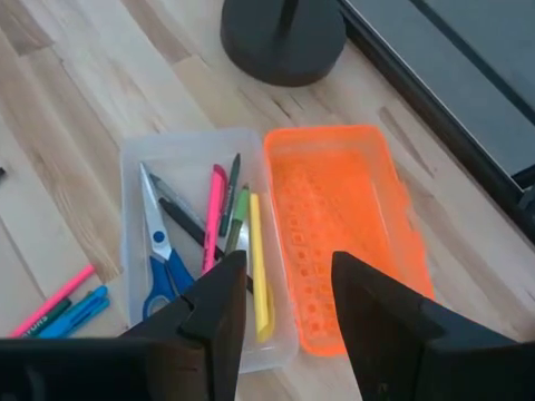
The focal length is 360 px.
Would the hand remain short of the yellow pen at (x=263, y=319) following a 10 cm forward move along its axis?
yes
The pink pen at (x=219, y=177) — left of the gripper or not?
yes
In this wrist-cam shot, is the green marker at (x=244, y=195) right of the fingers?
no
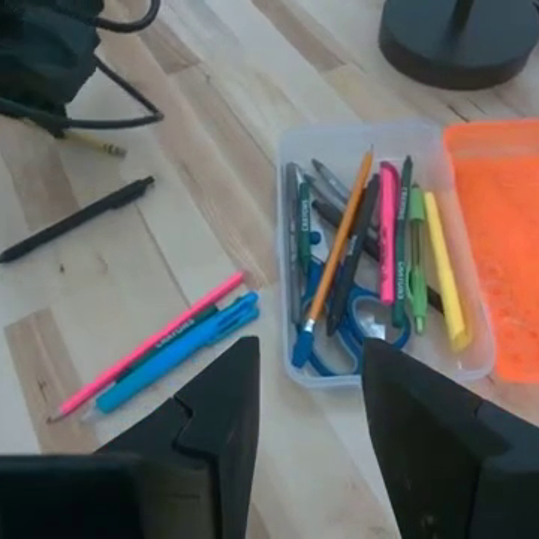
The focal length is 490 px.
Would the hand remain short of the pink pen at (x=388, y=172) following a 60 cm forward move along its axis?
no
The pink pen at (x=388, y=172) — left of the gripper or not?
no
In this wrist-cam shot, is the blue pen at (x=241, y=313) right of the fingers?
no
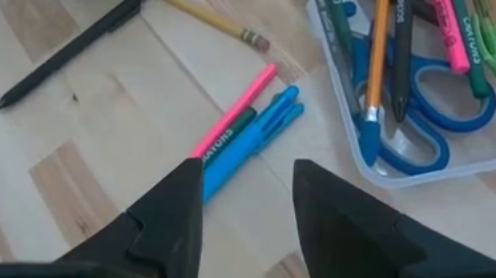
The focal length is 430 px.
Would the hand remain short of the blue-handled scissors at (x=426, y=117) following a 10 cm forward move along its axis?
yes
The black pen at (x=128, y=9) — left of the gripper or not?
yes
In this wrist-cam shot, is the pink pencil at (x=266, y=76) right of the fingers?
yes
